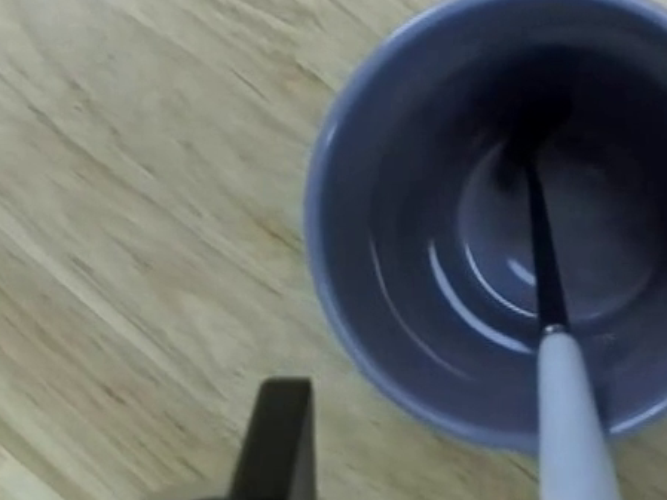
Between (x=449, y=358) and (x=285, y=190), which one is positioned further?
(x=285, y=190)

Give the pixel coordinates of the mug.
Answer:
(373, 242)

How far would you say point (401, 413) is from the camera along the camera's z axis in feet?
1.07

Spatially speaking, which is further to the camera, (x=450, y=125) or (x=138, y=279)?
(x=138, y=279)

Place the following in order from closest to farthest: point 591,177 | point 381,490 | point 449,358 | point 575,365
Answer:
point 575,365, point 449,358, point 591,177, point 381,490

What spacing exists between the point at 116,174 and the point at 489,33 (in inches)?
6.71

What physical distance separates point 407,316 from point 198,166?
0.13 metres

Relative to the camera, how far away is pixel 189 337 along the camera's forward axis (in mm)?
343

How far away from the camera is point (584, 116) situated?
0.936ft

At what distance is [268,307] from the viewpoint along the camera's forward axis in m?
0.34

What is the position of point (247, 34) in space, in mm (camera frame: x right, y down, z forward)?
(-26, -65, 336)

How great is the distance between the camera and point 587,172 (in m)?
0.30

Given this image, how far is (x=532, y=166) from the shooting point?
29.3 centimetres

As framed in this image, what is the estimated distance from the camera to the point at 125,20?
1.136 ft

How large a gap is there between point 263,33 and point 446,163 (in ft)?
0.28

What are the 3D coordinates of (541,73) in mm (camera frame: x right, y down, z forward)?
(47, -40, 246)

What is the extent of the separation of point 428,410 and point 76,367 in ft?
0.60

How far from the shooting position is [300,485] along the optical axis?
0.449 feet
